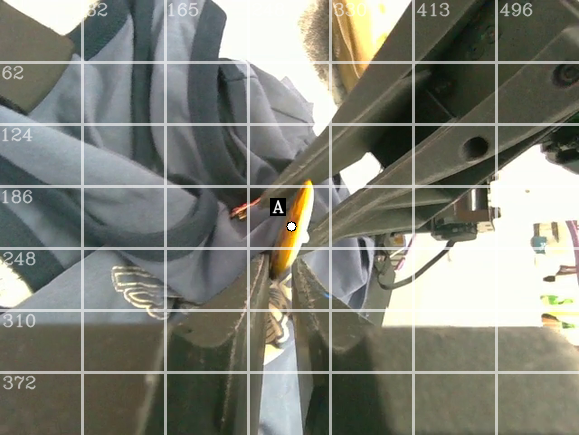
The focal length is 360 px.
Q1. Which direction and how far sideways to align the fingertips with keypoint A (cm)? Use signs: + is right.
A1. 0.5

